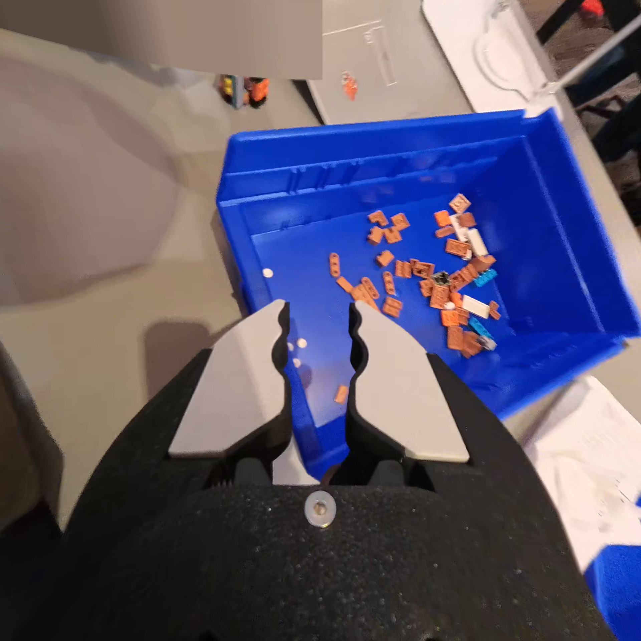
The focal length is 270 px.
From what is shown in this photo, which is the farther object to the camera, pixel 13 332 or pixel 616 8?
pixel 616 8

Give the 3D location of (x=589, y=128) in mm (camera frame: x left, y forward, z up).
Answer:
(-1813, 1813, 1293)

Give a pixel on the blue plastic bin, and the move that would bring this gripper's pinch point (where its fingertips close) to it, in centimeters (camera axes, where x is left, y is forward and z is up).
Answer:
(555, 194), offset (-21.6, 10.3, 10.8)

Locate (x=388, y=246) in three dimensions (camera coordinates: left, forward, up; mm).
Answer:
(-73, 287, 79)

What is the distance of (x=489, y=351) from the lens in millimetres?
287

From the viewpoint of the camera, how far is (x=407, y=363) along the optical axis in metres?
0.090

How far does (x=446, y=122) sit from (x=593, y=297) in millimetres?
205

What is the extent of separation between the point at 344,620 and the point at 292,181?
213mm

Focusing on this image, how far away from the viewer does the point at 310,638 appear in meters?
0.037

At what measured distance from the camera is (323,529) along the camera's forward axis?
1.88 inches

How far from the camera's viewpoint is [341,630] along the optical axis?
0.038 meters

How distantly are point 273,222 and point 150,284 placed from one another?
0.115m

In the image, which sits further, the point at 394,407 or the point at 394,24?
the point at 394,24

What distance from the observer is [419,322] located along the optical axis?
0.283 metres

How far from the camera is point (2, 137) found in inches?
8.12

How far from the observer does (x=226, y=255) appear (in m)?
0.241

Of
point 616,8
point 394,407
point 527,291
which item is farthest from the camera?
point 616,8

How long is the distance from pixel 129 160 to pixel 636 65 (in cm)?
184.1
